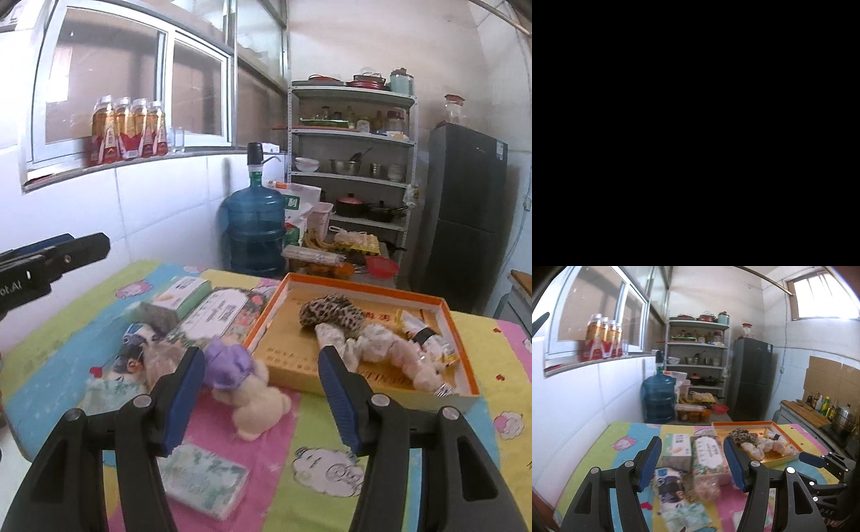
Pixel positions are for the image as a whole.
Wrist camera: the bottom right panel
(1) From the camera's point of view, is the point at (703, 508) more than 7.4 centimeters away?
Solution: yes
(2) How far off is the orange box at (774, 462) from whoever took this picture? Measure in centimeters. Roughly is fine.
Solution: 28
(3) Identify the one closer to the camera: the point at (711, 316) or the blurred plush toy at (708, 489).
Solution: blurred plush toy at (708, 489)
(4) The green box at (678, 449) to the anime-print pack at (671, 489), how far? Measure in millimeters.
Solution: 95
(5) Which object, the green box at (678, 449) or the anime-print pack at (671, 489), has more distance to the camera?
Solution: green box
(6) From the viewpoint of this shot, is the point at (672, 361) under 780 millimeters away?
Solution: no
